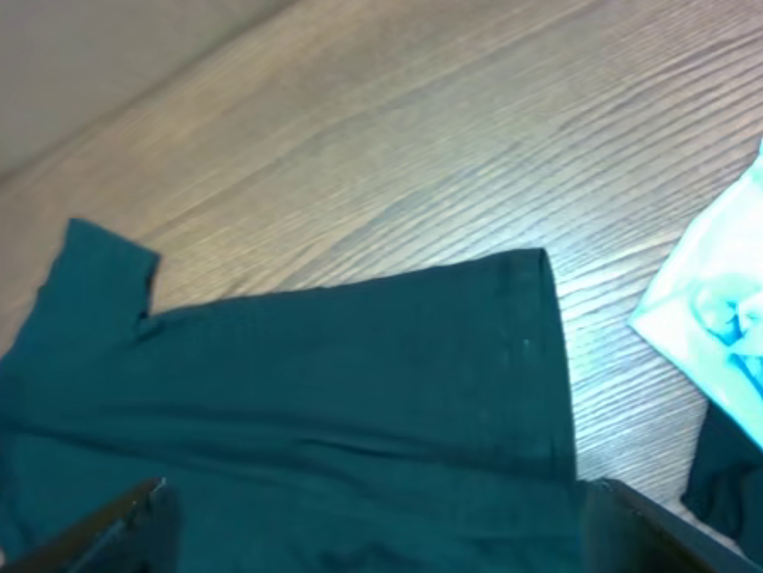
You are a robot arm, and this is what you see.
the dark cloth at pixel (743,497) L/R of the gripper: right
remaining stroke from fingertips to the dark cloth at pixel (743,497) (centimeters): 18.3
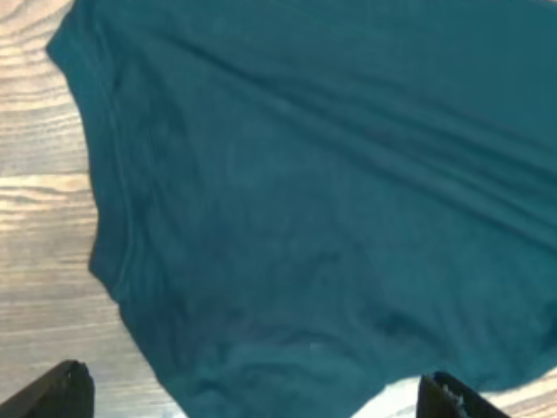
the cloth at pixel (437,177) L/R of the gripper: right
remaining stroke from fingertips to the cloth at pixel (437,177) (centimeters): 27.5
